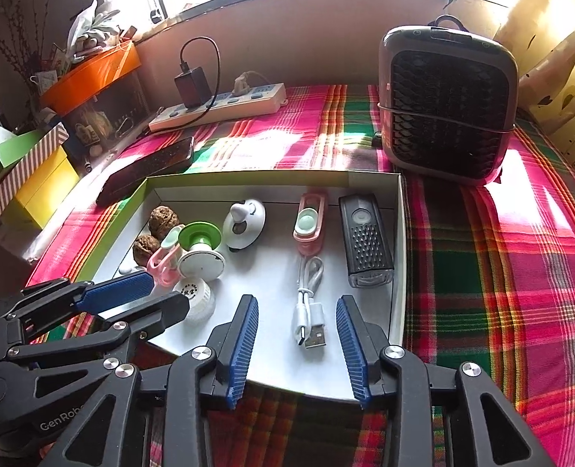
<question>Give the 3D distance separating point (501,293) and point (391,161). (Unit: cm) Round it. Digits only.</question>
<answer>15</answer>
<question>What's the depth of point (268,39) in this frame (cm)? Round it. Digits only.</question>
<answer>41</answer>
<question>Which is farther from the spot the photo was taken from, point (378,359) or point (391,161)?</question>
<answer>point (391,161)</answer>
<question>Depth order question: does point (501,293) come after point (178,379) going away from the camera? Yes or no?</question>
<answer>yes</answer>
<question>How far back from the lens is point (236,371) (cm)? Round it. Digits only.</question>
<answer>8</answer>
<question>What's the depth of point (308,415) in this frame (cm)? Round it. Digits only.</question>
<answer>12</answer>
